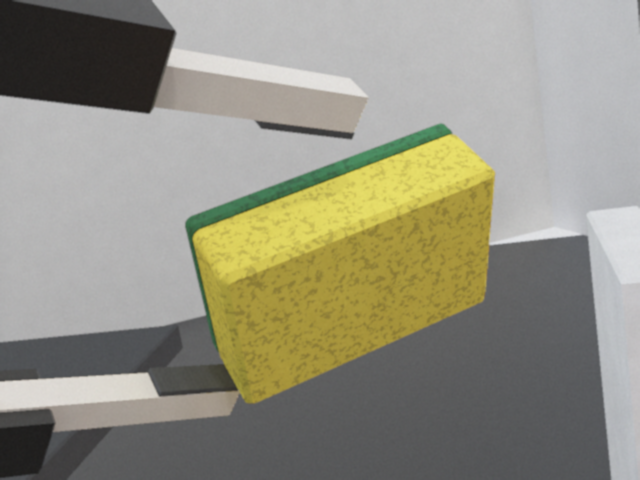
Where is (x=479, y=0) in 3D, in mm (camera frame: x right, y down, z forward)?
(741, -1112, 4099)

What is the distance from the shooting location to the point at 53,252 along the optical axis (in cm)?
366.3

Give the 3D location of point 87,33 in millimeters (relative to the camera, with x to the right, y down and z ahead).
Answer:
(-49, -43, 184)

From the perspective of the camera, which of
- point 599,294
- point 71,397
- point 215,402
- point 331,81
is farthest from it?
point 599,294

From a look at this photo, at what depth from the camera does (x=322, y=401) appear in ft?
9.142

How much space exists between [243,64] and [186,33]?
3.605 metres

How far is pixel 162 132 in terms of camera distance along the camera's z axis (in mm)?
3727

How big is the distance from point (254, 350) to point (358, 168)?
6.4 centimetres

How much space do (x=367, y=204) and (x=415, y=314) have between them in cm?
5.1

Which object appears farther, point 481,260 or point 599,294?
point 599,294

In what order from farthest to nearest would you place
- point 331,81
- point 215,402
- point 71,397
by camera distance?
point 215,402, point 71,397, point 331,81

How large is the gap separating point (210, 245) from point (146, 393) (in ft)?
0.181

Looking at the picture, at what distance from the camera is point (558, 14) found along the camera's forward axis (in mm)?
4002

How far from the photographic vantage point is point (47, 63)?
18.4 centimetres

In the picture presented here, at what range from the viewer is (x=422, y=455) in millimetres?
2336

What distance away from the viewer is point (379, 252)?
0.264 metres

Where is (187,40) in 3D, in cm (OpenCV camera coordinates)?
(-55.5, -83.6, 369.9)

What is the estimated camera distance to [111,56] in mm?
190

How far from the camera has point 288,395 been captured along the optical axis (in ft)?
9.442

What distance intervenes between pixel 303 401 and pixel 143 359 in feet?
6.626

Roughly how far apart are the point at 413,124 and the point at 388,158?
3874 mm

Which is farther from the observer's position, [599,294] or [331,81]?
[599,294]
